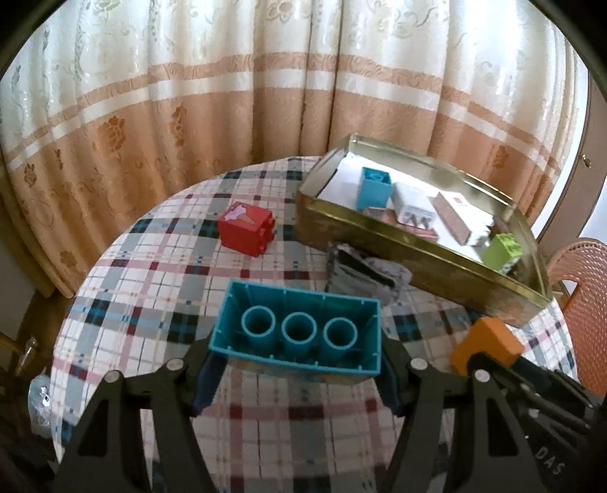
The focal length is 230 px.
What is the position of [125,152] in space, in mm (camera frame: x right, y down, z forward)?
(-381, -237, 370)

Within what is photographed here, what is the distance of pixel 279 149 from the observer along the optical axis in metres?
0.388

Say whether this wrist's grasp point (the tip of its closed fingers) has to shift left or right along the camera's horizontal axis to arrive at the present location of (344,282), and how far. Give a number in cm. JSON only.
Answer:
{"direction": "right", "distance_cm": 3.3}

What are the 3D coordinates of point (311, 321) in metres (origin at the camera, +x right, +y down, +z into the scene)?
(0.005, 0.024, 0.086)

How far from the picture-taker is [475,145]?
1.297 ft

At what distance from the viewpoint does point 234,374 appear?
13.0 centimetres

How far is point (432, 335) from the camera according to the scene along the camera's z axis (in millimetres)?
156

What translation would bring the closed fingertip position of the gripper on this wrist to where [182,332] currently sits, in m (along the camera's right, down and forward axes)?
(-0.081, 0.017, 0.014)

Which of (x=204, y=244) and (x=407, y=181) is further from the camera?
(x=407, y=181)

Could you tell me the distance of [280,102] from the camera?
0.324m

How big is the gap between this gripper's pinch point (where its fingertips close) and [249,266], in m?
0.079

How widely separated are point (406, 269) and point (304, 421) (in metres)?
0.132

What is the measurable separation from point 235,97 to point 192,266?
11.64 inches

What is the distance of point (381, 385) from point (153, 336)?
148 millimetres

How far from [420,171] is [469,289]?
20.8 cm

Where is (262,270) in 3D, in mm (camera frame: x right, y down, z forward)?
(-29, 10, 191)

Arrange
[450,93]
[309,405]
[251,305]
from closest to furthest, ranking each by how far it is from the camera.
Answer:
[251,305] → [309,405] → [450,93]

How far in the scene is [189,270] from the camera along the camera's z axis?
0.180m

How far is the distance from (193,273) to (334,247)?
0.117 metres

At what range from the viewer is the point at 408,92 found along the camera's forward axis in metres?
0.282

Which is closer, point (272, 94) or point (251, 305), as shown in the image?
point (251, 305)

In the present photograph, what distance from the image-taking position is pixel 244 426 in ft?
0.352

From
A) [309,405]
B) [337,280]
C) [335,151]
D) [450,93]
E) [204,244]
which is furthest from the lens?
[450,93]

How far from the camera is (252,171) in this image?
0.972ft

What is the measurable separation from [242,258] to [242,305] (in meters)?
0.103

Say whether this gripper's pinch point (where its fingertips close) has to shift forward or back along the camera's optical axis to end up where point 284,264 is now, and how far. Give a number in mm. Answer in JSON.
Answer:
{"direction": "forward", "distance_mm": 68}

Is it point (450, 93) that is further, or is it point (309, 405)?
point (450, 93)
